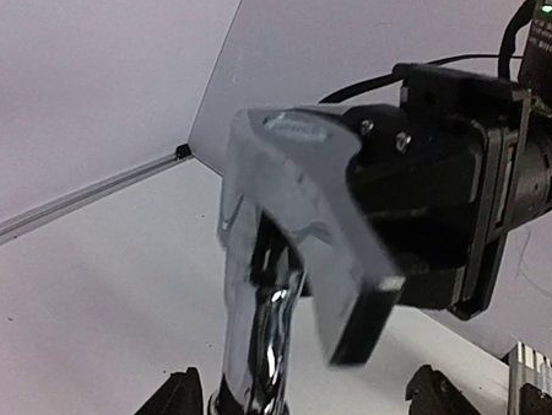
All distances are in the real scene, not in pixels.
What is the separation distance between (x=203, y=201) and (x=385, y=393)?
0.416m

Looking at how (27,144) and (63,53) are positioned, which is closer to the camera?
(63,53)

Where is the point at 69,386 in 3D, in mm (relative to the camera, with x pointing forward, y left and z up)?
(364, 210, -181)

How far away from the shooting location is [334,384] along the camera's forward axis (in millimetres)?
495

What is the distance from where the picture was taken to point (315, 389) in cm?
47.9

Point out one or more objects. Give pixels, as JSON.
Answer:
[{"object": "silver faucet", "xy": [255, 308]}]

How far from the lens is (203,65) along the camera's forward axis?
71.3 cm

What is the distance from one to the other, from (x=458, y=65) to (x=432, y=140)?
1.660ft

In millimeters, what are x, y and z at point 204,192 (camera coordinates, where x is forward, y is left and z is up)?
(717, 124, 26)

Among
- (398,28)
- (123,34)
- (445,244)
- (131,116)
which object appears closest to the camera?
(445,244)

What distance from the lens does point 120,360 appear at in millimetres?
414

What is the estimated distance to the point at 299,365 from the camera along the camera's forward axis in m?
0.503

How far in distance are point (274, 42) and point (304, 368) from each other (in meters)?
0.517

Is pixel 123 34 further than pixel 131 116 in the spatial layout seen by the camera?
No

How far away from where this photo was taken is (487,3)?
49.4 centimetres

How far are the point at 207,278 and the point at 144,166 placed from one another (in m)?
0.277

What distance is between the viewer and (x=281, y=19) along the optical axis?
0.655m

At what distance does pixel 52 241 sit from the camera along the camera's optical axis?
49.7cm
